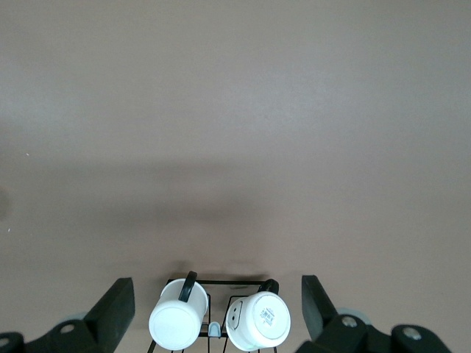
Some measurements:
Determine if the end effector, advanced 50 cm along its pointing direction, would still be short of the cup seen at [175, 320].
No.
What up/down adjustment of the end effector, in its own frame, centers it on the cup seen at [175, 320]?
22.0 cm down.
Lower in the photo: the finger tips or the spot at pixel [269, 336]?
The spot at pixel [269, 336].
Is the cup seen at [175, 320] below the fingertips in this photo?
Yes.
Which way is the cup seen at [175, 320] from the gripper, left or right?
Left.
